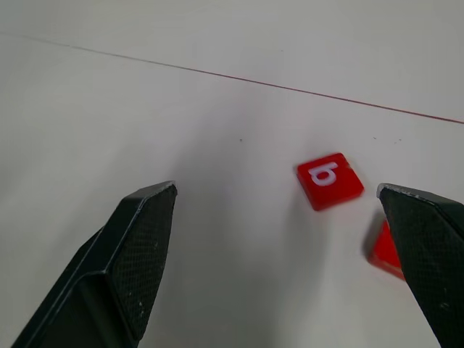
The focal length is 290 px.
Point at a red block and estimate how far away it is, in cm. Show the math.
Location: (329, 181)
Endpoints: (304, 189), (353, 172)
Apparent span = sqrt((353 - 304)^2 + (189 - 172)^2) = 52 px
Physical span: about 3.2 cm
Depth = focal length * physical span / apparent span = 290 * 3.2 / 52 = 17.8 cm
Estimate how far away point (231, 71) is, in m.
0.237
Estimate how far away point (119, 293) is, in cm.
6.1
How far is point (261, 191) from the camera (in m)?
0.178
